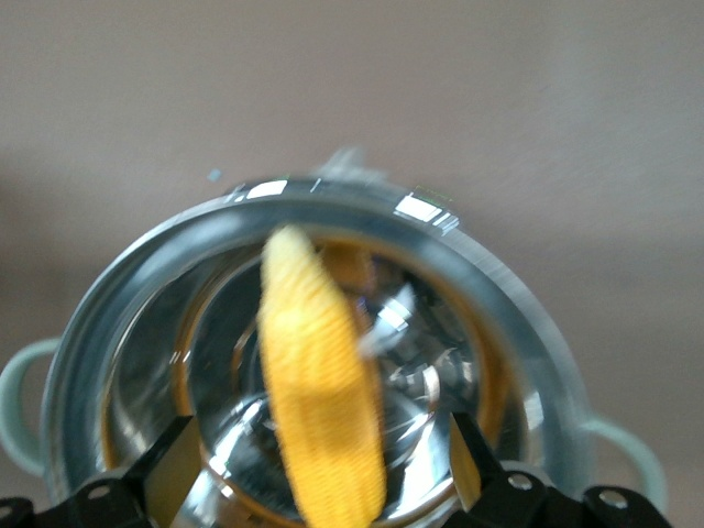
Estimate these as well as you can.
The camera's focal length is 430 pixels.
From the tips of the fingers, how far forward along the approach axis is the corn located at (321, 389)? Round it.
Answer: That'd be 0.04 meters.
